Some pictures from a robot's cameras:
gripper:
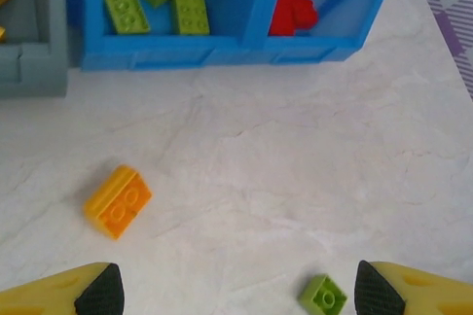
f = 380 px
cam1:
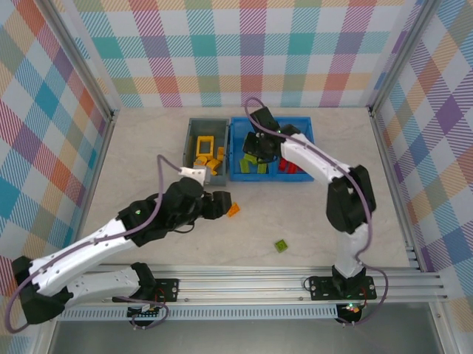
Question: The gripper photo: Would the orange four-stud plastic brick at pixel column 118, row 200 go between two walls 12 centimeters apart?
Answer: yes

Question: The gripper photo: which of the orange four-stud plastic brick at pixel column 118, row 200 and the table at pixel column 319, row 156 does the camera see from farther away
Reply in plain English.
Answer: The table, by depth.

